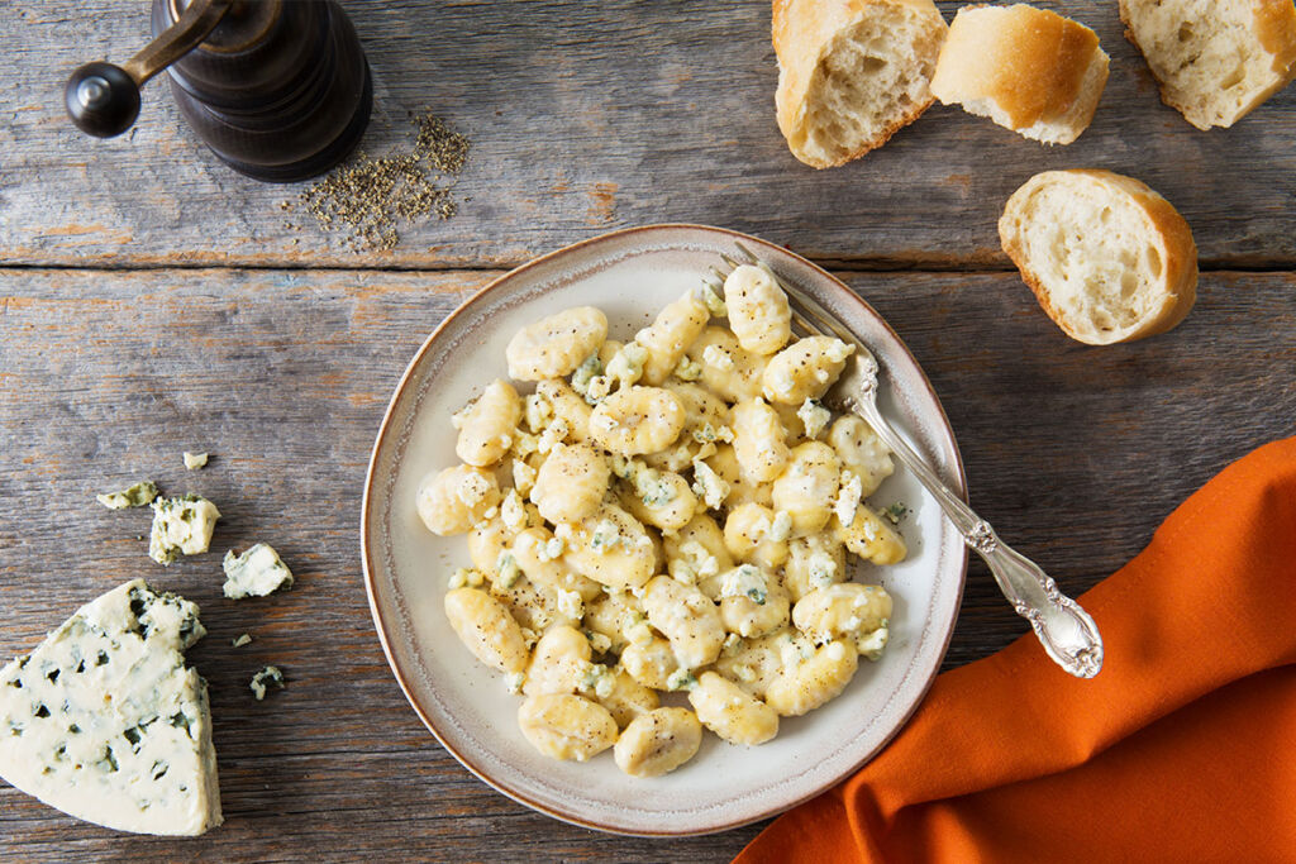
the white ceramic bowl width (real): 8.4 inches
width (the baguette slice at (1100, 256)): 2.3 inches
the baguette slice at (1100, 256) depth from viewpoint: 19.5 inches
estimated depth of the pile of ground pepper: 19.9 inches
